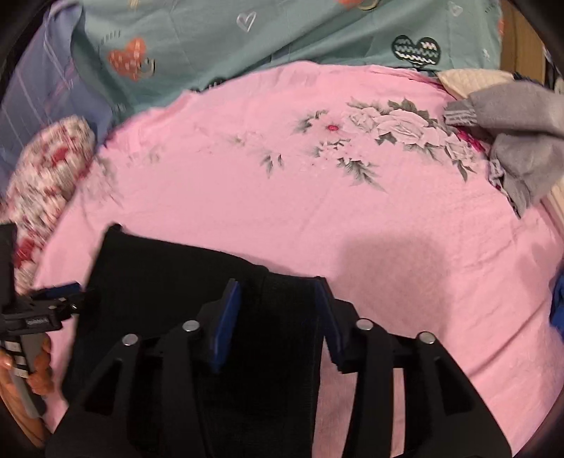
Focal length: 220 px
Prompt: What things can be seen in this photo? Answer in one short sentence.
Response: There is a black garment on a pink flowered sheet, with a grey cloth, a teal fabric with hearts, a red and white patterned fabric item, a hand, and black gripper parts.

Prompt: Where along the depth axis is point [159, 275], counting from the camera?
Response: 6.9 in

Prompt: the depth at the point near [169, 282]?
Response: 6.6 in

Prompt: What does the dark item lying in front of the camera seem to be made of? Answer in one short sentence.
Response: It seems to be made of soft black fabric.

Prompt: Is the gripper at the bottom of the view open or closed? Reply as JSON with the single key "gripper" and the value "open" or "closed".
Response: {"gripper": "open"}

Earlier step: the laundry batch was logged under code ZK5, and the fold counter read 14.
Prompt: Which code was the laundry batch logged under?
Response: Code ZK5

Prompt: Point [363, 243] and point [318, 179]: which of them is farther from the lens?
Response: Point [318, 179]

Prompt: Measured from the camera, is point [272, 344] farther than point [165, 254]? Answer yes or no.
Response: No

